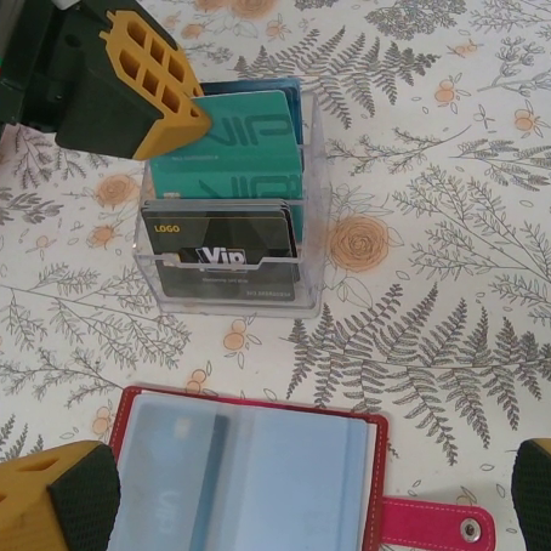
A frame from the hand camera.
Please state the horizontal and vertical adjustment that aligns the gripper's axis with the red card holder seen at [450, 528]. Right by 0.064 m, then down by 0.127 m.
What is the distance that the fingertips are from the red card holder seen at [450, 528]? 0.164 m.
